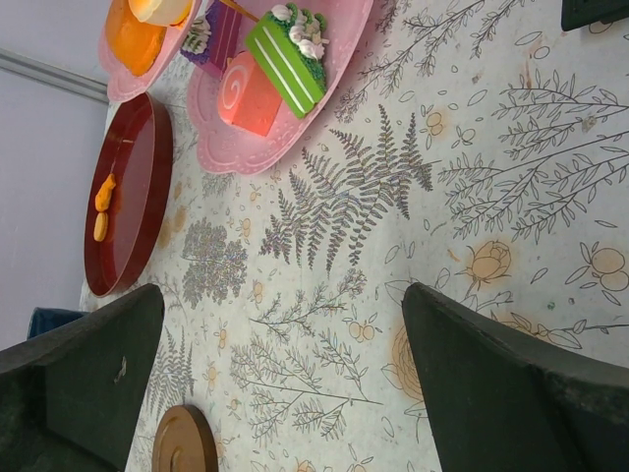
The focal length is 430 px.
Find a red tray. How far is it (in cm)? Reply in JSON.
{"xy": [138, 147], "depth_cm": 63.7}
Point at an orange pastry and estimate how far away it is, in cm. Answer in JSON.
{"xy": [135, 38], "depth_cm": 29.1}
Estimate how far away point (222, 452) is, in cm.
33.6
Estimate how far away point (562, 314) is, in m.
0.17
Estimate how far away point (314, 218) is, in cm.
29.4
